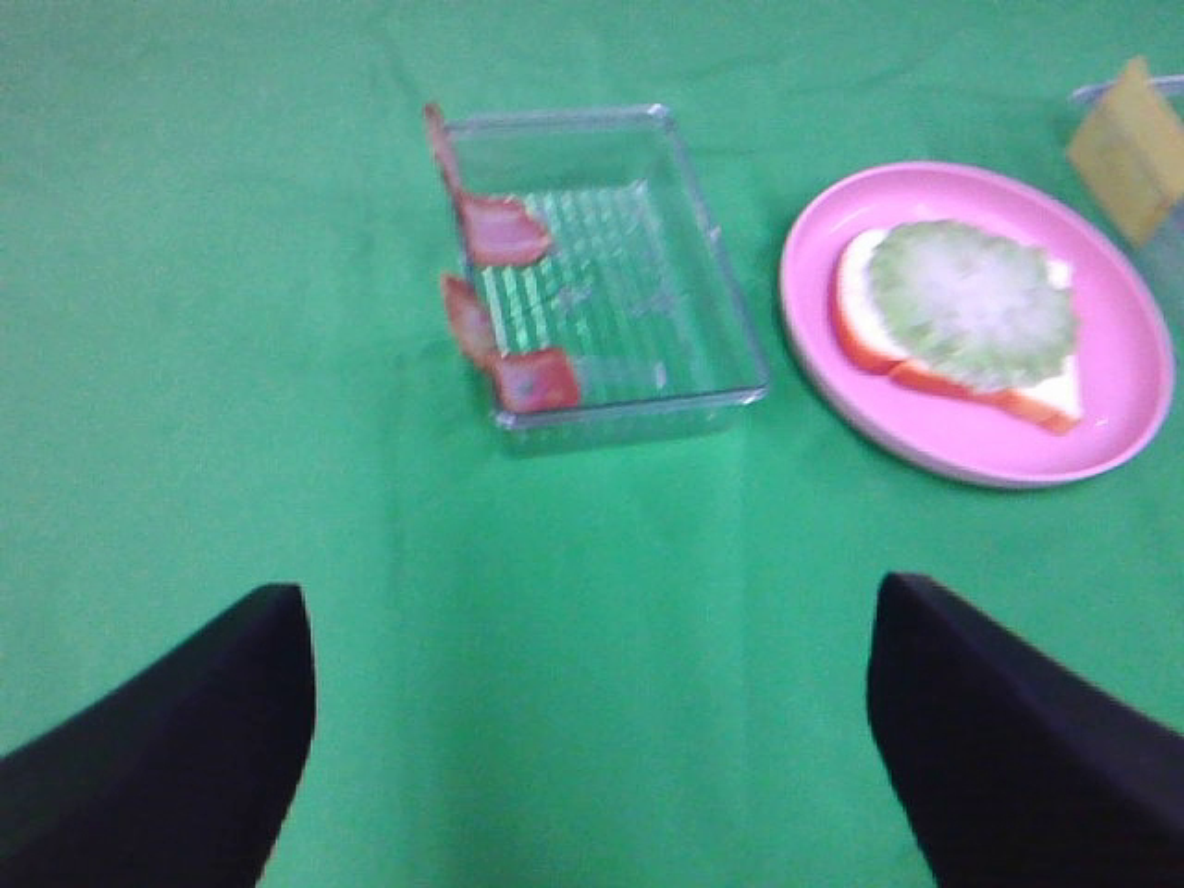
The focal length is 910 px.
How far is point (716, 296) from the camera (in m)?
0.463
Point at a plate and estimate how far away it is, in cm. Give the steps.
Location: (968, 443)
Edges: (790, 234), (1163, 420)
Span in the image = √((1163 − 790)² + (420 − 234)²) = 417 px
Actual span ≈ 21.0 cm
Distance = focal length × actual span / span in the image = 910 × 21.0 / 417 = 45.8 cm
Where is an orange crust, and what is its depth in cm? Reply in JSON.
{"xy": [911, 374], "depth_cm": 48.2}
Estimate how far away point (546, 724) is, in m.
0.387
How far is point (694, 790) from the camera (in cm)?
38.2
